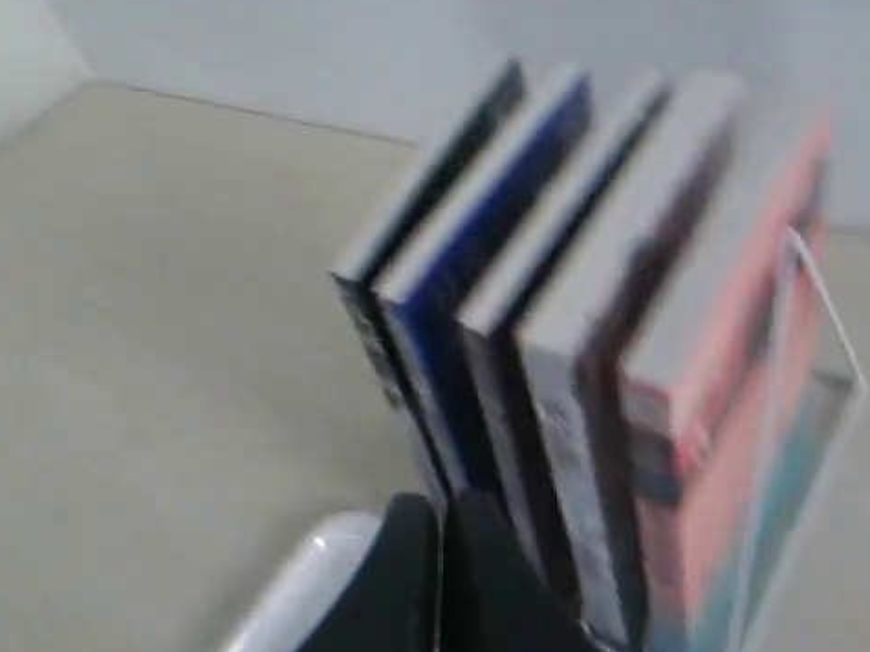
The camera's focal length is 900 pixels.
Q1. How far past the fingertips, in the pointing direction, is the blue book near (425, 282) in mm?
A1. 209

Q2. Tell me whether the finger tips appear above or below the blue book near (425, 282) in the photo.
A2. below

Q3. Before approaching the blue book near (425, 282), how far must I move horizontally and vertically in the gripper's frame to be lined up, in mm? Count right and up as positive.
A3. [-4, -31]

